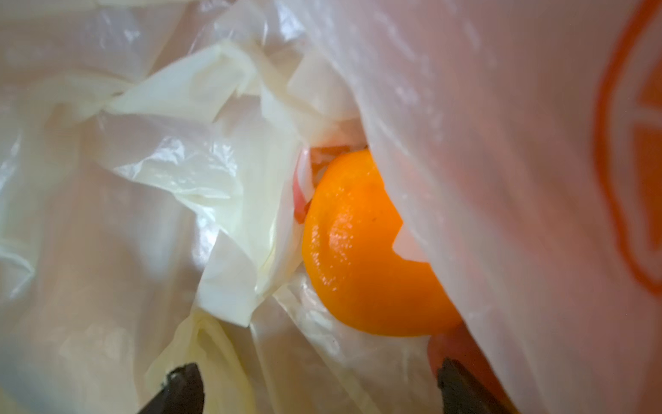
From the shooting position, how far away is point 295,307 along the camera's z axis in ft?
0.504

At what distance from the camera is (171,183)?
0.132 metres

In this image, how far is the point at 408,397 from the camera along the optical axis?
0.147 m

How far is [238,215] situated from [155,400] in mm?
72

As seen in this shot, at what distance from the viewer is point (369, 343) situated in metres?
0.149

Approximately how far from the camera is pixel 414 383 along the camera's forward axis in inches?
5.77

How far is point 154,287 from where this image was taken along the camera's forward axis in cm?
15.2

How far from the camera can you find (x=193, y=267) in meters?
0.151

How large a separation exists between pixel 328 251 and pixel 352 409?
0.100 m

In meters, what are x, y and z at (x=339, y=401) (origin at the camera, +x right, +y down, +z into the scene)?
(0.004, 0.097, 0.153)

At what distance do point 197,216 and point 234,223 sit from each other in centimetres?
2.4

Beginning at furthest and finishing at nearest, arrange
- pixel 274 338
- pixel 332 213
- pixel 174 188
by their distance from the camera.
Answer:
pixel 274 338 → pixel 174 188 → pixel 332 213

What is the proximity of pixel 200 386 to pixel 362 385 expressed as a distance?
0.293ft

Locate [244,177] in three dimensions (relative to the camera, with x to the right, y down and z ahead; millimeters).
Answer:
(-38, -12, 124)

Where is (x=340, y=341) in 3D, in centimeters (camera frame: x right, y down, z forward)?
(0.5, 6.7, 15.1)

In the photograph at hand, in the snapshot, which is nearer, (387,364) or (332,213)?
(332,213)

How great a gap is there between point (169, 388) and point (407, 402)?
0.119 meters

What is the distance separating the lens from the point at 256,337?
15.3 centimetres

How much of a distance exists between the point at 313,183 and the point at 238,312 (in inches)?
3.01

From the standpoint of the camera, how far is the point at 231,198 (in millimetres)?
130

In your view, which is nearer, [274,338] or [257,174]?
[257,174]

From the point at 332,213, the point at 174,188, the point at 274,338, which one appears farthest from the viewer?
the point at 274,338

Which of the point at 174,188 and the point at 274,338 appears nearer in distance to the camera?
the point at 174,188
